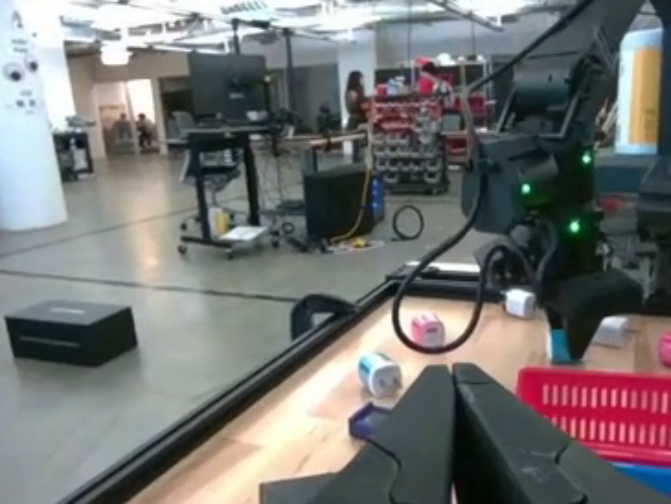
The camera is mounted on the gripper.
The spot at (92,22) has a depth from the camera of 18 ft.
The spot at (46,26) has a depth from the camera of 18 ft.
The spot at (46,236) has a depth from the camera of 17 ft.
The spot at (0,433) has a depth from the camera of 7 ft.
The spot at (45,431) has a depth from the camera of 7 ft.
Straight-line distance, the spot at (635,273) to the spot at (0,433): 8 ft.
